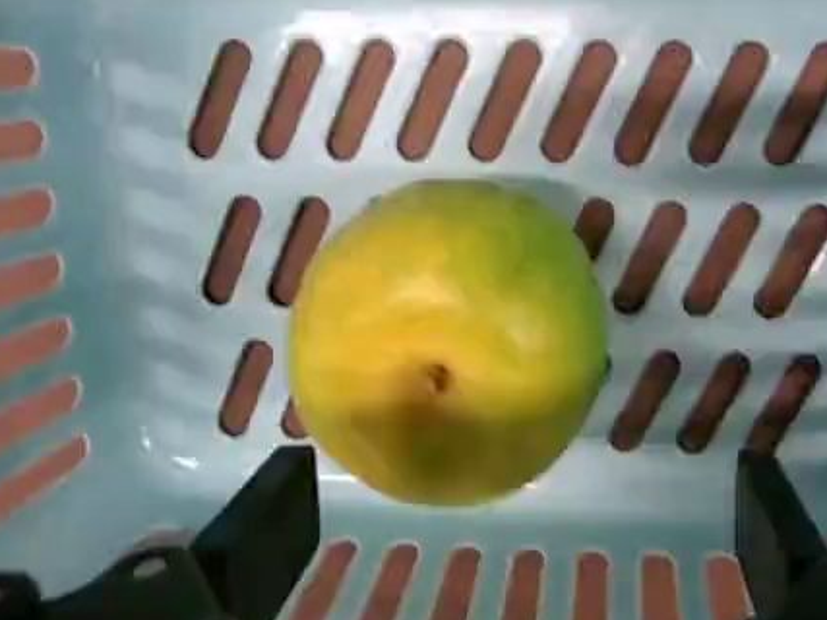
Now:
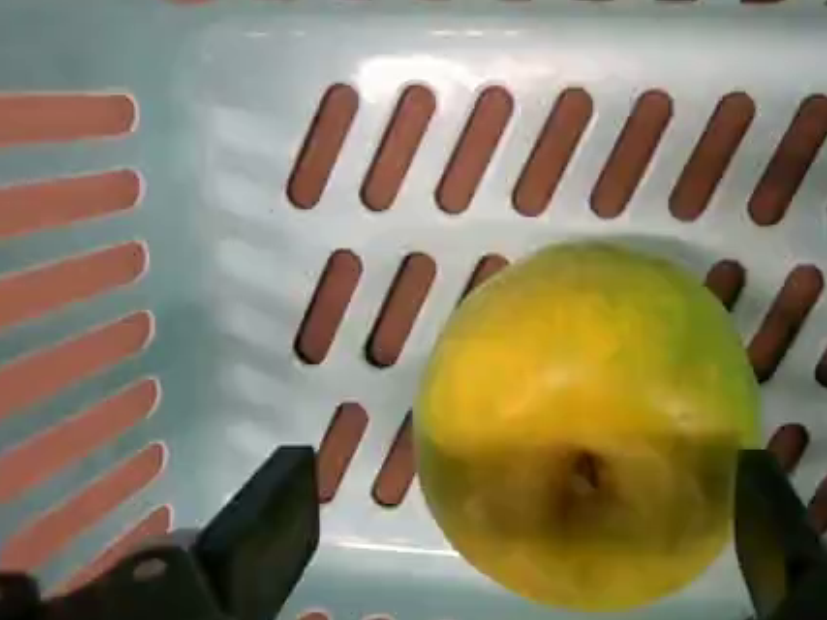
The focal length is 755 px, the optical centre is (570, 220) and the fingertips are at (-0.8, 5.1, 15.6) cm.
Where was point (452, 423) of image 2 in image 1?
[324, 348]
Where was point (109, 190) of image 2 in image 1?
[10, 140]
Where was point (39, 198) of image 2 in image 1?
out of view
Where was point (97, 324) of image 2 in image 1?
[3, 263]
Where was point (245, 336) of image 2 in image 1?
[153, 279]
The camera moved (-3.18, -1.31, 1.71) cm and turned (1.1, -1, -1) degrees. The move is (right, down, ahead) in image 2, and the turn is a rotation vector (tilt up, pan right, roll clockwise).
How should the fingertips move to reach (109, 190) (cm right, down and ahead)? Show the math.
Same point in image 1: (10, 140)
Lens distortion: small
With the camera's turn undone = (10, 140) rotated by (-1.1, 1, 1) degrees = (33, 146)
Shift in x = 33 - 109 = -76 px
Pixels from centre = 33 - 570 = -537 px
Depth = (focal length * move right - pixels from centre * move ahead) / shift = (755 * (-3.18) - (-537) * 1.71) / (-76) = (-2400.9 - (-918.27)) / (-76) = -1482.63 / (-76) = 19.5 cm
Right of the camera: about -12.1 cm
Down from the camera: about -0.8 cm
Offset = (right, down, depth) - fingertips = (-12.1, -0.8, 19.5) - (-0.8, 5.1, 15.6) = (-11.3, -5.9, 3.9) cm
Between the fingers? no
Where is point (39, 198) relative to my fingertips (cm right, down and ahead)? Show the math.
Same point in image 1: out of view, so can't triangulate
Depth by eye: about 16.8 cm
Right of the camera: about -12.0 cm
Down from the camera: about -0.5 cm
Offset = (right, down, depth) - fingertips = (-12.0, -0.5, 16.8) - (-0.8, 5.1, 15.6) = (-11.2, -5.6, 1.2) cm
Between the fingers? no
